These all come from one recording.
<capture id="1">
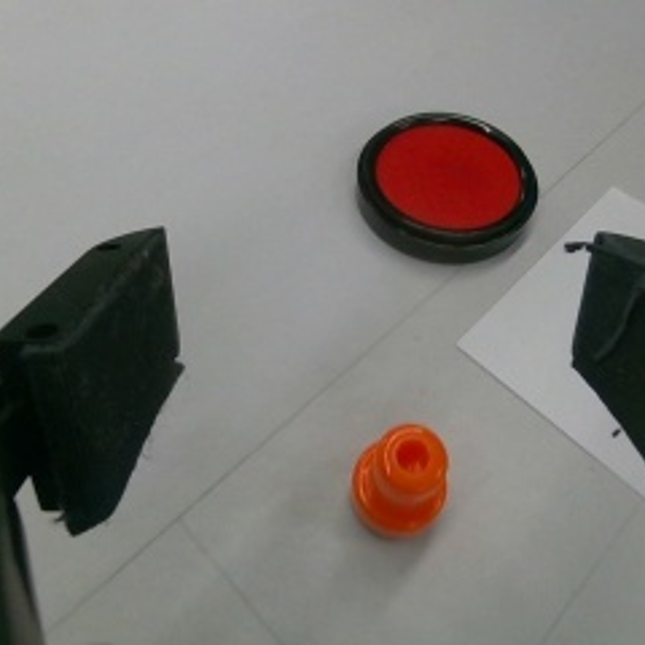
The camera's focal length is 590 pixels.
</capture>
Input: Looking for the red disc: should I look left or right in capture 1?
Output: right
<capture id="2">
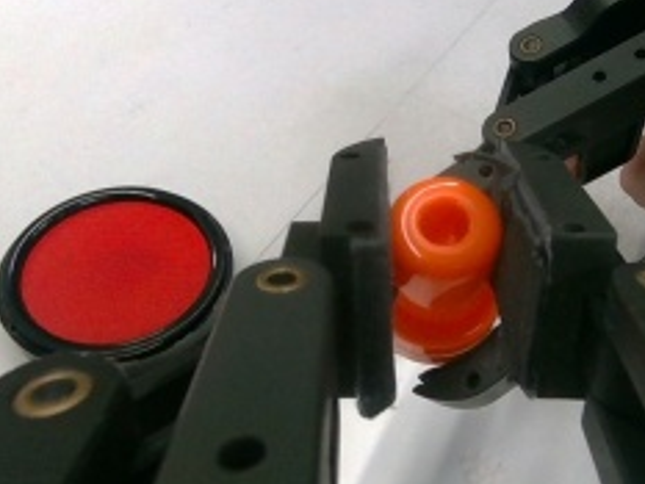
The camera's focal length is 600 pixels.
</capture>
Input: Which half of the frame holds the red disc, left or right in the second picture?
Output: left
